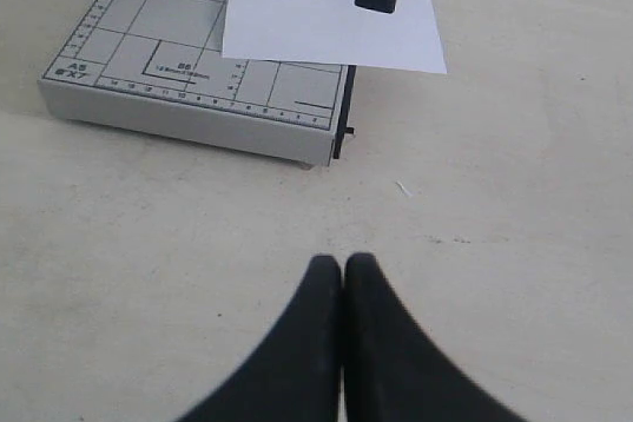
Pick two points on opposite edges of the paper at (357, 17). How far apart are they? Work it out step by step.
Real size: about 14.9 cm
Opposite edges: (227, 8), (435, 23)
Apparent size = sqrt((435 - 227)^2 + (23 - 8)^2) = 209 px
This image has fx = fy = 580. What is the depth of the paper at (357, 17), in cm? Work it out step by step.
Distance = focal length * real size / apparent size = 580 * 14.9 / 209 = 41.3 cm
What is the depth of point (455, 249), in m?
0.345
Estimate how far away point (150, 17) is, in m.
0.389
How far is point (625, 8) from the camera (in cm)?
53.5
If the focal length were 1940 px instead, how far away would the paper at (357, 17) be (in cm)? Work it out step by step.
Distance = focal length * real size / apparent size = 1940 * 14.9 / 209 = 138.3 cm
